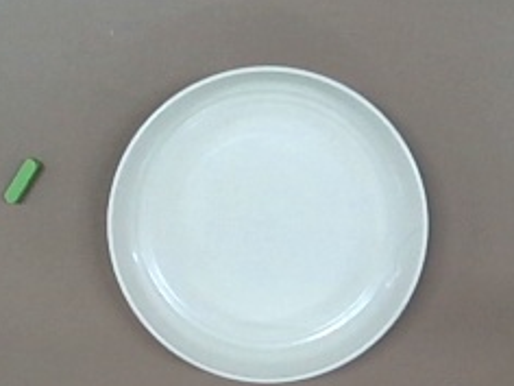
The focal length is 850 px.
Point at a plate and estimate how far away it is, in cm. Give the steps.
Position in the image: (266, 219)
Edges: (107, 225), (425, 225)
Span in the image = 425 - 107 = 318 px
Actual span ~ 19.8 cm
Depth = focal length * actual span / span in the image = 850 * 19.8 / 318 = 52.9 cm
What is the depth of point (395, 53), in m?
0.52
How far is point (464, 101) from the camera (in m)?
0.53
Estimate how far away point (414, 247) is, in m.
0.53
